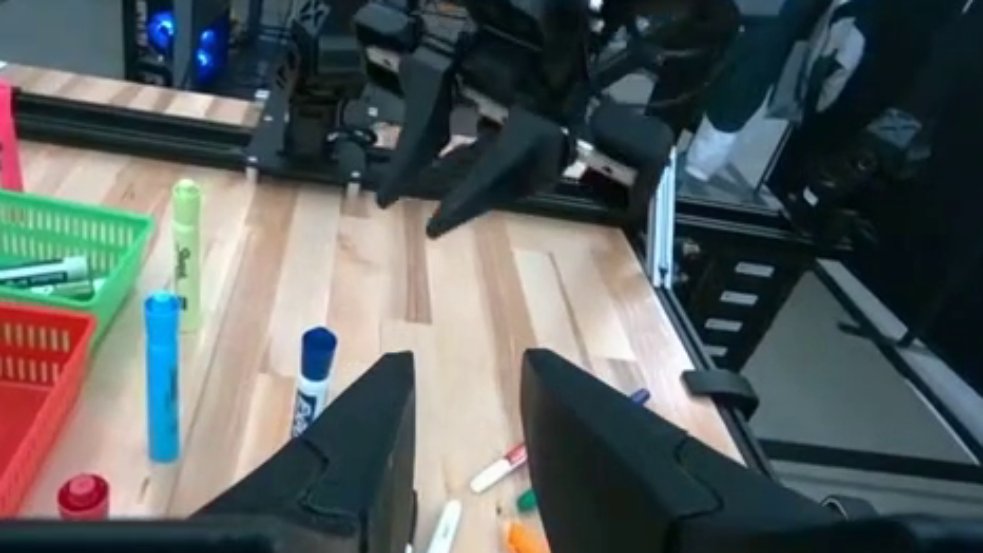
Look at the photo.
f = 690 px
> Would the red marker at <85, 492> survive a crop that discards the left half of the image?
no
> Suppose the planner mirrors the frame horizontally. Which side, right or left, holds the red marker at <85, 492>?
right
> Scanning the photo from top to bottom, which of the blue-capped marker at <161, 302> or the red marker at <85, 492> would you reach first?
the blue-capped marker
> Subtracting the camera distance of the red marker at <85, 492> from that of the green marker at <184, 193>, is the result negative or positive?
positive
